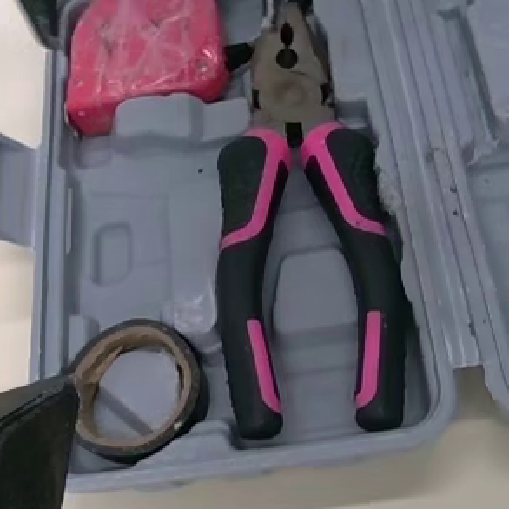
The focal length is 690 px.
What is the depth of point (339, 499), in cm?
18.7
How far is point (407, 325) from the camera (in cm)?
19.5
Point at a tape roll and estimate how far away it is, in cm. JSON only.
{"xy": [136, 409], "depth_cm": 20.3}
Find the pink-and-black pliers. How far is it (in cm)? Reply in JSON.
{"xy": [355, 200], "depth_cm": 20.3}
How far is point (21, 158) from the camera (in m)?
0.231
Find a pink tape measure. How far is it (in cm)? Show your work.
Pixel: (143, 52)
Edges: (68, 71), (221, 25)
Span in pixels = √((221 - 68)² + (71 - 25)²) = 160 px
Actual span ≈ 5.8 cm
Distance = focal length × actual span / span in pixels = 690 × 5.8 / 160 = 25.0 cm
